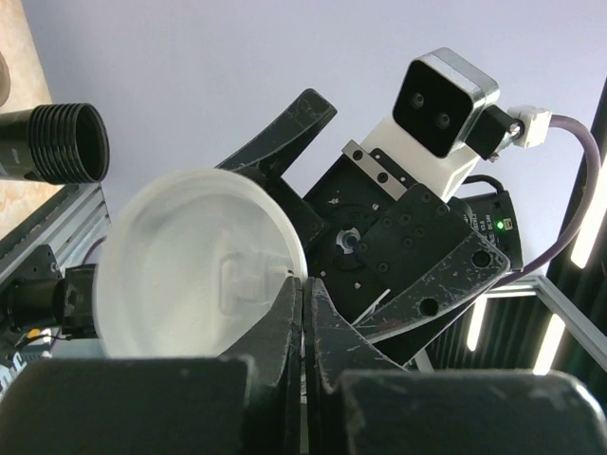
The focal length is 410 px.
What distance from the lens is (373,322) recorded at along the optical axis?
0.171 meters

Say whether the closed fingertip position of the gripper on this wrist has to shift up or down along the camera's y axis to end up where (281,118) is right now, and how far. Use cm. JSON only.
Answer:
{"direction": "up", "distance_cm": 8.0}

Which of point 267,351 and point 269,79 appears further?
point 269,79

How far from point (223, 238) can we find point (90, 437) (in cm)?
14.0

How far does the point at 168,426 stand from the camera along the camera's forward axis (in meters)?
0.030

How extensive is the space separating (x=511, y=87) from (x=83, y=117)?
68.9 cm

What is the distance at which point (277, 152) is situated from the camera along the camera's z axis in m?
0.219

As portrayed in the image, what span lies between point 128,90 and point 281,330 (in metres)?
0.724

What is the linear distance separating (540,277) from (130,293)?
0.946 meters

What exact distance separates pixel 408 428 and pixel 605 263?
279.8 centimetres

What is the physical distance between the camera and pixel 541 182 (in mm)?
821

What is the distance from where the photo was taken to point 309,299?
4.53 inches

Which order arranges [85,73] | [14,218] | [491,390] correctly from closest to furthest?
[491,390] < [14,218] < [85,73]

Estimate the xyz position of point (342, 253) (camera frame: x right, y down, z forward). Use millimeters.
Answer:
(22, 14, 226)

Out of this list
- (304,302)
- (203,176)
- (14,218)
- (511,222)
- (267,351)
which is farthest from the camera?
(14,218)

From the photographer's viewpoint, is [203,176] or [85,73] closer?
[203,176]

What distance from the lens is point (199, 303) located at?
0.167m

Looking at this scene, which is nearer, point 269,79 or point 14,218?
point 14,218

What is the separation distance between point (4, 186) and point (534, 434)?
0.629m

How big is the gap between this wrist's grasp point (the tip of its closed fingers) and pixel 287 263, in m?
0.011

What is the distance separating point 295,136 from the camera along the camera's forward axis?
223mm

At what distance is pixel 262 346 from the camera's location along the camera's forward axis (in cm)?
8.0

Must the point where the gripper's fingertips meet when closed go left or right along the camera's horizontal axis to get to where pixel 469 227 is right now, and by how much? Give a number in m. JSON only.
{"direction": "right", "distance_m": 0.077}

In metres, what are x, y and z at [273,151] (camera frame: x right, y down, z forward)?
(-0.016, -0.040, 0.218)

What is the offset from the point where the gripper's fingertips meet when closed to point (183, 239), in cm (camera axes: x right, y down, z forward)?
(-4.9, -1.4, 1.9)

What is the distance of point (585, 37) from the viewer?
69.3cm

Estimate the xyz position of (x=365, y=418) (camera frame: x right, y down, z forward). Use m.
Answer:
(0.005, 0.016, 0.033)
